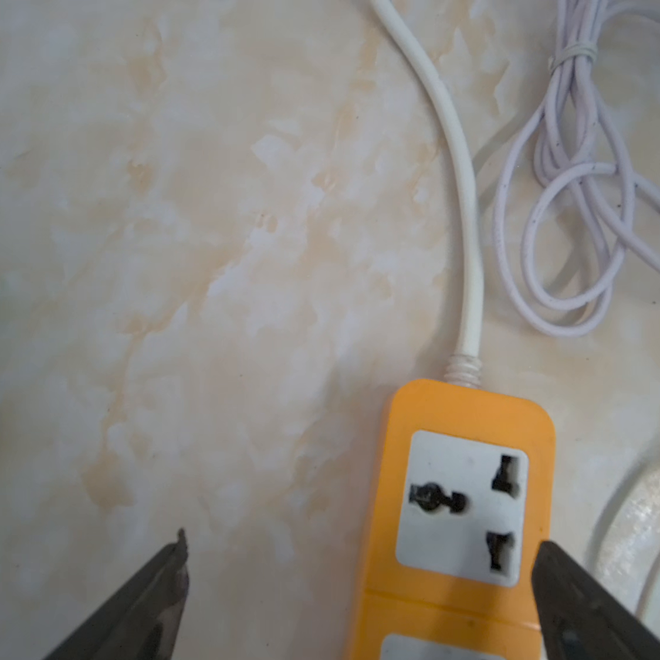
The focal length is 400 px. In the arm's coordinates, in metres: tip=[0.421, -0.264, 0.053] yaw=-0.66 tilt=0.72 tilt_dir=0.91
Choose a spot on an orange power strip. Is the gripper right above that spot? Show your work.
Orange power strip: at (457, 535)
Going straight down, the gripper lands at: (363, 558)
Gap right in the picture ≈ 0.024 m
Gap up in the picture ≈ 0.006 m
Picture right, in the arm's axes = (cos(yaw), sin(yaw)) = (cos(-0.66), sin(-0.66)) = (0.790, -0.613)
Picture up, in the arm's axes = (-sin(yaw), cos(yaw)) = (0.613, 0.790)
Move = gap right × picture right + gap up × picture up = 0.024 × (0.790, -0.613) + 0.006 × (0.613, 0.790) = (0.023, -0.010) m
New position = tip + move = (0.421, -0.264) + (0.023, -0.010) = (0.444, -0.274) m
Distance to move = √(0.023² + (-0.010)²) = 0.025 m
Lined up (within 0.02 m)? 0.025 ≥ 0.02, so no
